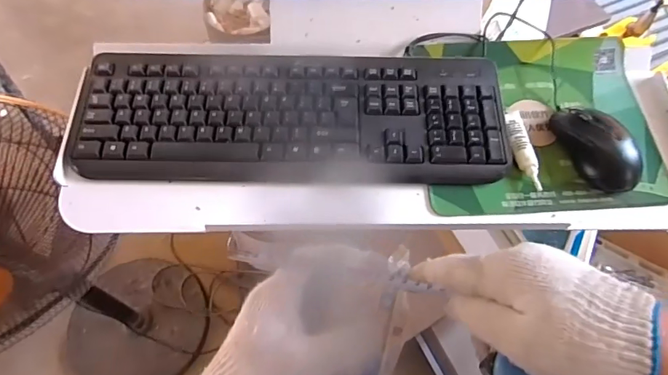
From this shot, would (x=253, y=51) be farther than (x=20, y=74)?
No

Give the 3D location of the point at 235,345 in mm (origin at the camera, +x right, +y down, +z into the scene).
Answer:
(-70, 112, 322)

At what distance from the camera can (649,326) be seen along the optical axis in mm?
259

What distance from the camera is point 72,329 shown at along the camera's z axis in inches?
57.59

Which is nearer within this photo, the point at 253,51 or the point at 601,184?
the point at 601,184

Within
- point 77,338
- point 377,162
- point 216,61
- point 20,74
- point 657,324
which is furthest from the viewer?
point 20,74

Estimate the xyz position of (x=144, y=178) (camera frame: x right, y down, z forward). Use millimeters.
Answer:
(-191, -9, 458)

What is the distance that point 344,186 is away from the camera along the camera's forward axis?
454mm

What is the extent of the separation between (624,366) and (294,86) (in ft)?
1.231

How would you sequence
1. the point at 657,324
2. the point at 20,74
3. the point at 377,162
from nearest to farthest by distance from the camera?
the point at 657,324 → the point at 377,162 → the point at 20,74

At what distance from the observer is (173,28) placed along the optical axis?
7.121 ft

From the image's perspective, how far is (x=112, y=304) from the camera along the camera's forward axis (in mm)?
1295

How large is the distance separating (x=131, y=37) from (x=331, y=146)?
79.73 inches

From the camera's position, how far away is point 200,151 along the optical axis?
0.459 metres

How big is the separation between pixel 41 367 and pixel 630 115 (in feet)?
5.665

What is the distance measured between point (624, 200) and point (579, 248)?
0.978ft

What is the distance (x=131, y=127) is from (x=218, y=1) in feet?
4.546

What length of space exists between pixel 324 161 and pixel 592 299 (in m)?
0.265

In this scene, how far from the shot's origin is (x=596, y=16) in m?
1.172

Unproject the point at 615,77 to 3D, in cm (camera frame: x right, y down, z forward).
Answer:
(34.0, -13.3, 54.8)

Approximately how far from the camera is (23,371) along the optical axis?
1.452m

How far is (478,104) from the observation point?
1.596 feet

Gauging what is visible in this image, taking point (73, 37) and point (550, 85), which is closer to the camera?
point (550, 85)
